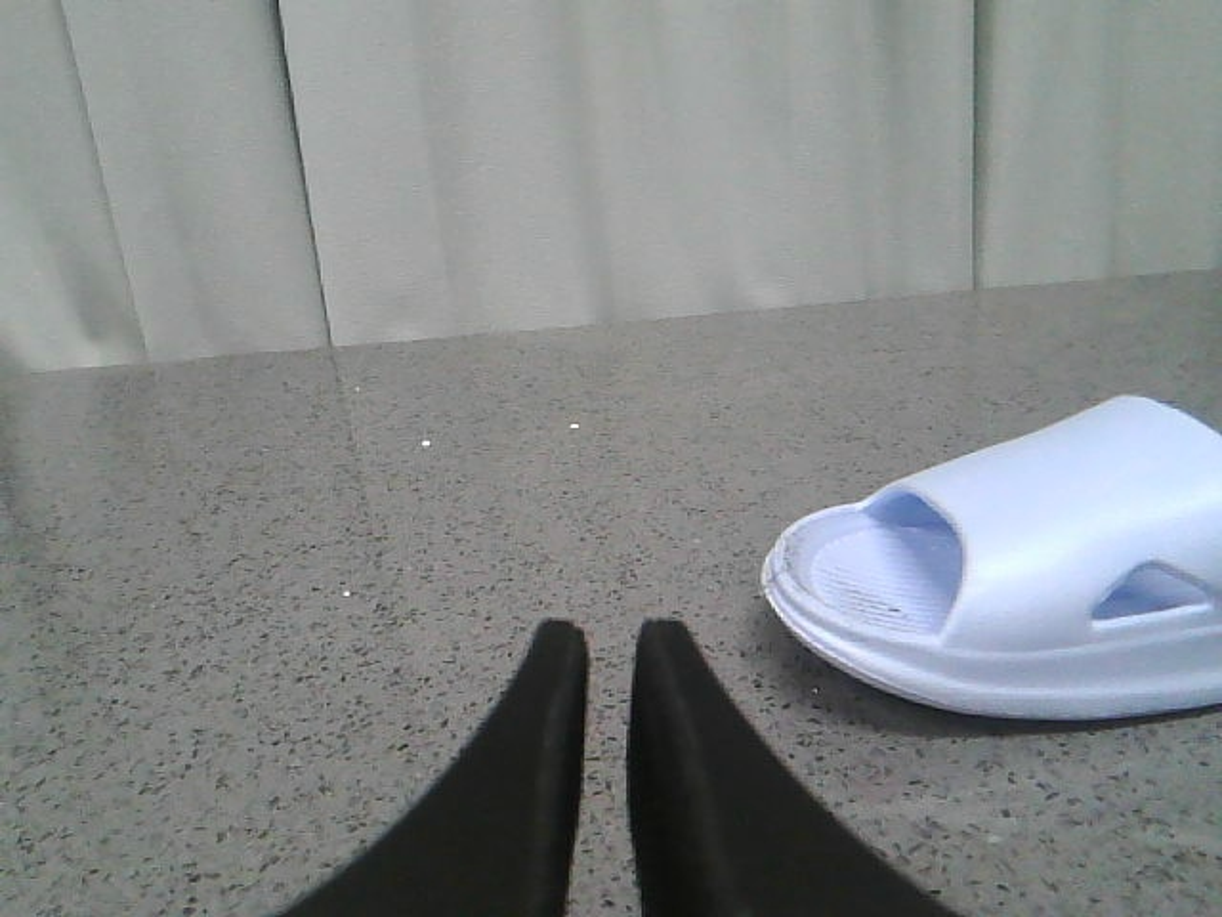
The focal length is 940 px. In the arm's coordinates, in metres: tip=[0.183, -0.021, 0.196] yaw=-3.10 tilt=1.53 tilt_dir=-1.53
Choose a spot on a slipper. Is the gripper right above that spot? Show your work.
Slipper: at (1033, 577)
Spot straight below the gripper: below the image
Gap right in the image ≈ 0.102 m
Gap up in the image ≈ 0.106 m
Image right, in the arm's axes = (cos(yaw), sin(yaw)) = (cos(-3.10), sin(-3.10)) = (-0.999, -0.042)
Image up, in the arm's axes = (-sin(yaw), cos(yaw)) = (0.042, -0.999)
Move = gap right × image right + gap up × image up = 0.102 × (-0.999, -0.042) + 0.106 × (0.042, -0.999) = (-0.097, -0.110) m
Target = tip + move = (0.183, -0.021) + (-0.097, -0.110) = (0.086, -0.131) m
Length of the move = √((-0.097)² + (-0.110)²) = 0.147 m
Lined up (within 0.02 m)? 0.147 ≥ 0.02, so no
